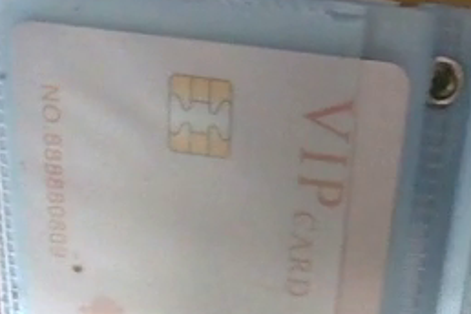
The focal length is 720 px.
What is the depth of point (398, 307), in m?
0.10
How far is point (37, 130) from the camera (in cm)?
10.2
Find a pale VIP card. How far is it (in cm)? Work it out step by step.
Location: (205, 185)
Endpoints: (20, 267), (378, 309)
Span in pixels = √((378 - 20)² + (309 - 267)²) = 360 px
Real span ≈ 5.5 cm
Distance = focal length · real span / span in pixels = 720 · 5.5 / 360 = 11.0 cm
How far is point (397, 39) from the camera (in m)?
0.09
